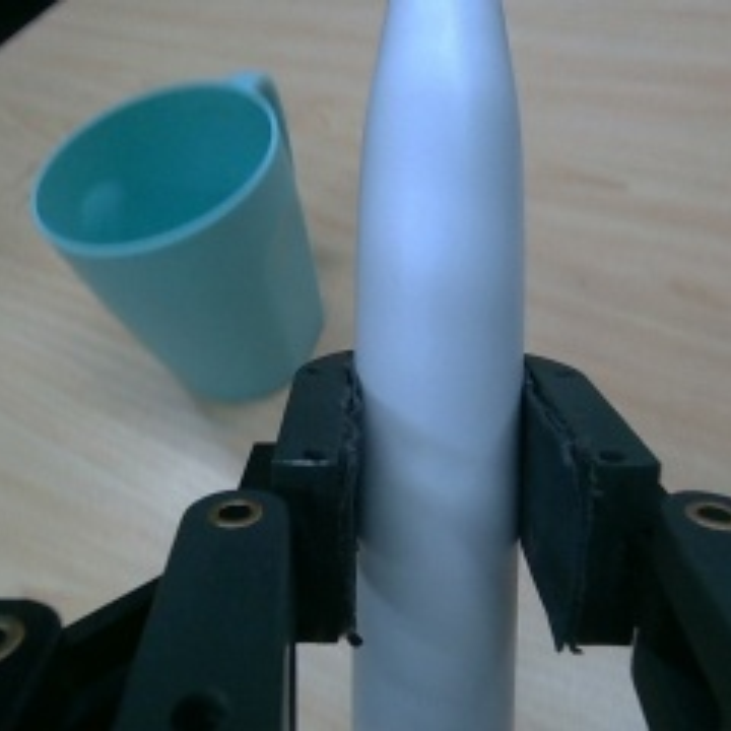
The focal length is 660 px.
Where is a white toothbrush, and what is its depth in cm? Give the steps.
Pixel: (437, 306)
Edges: (357, 364), (518, 366)
Span in pixels = sqrt((518 - 357)^2 + (366 - 364)^2) = 161 px
Actual span ≈ 2.3 cm
Distance from the camera = focal length * actual span / span in pixels = 660 * 2.3 / 161 = 9.4 cm
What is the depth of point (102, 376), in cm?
30.8
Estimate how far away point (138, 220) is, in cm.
27.5
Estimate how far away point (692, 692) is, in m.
0.07
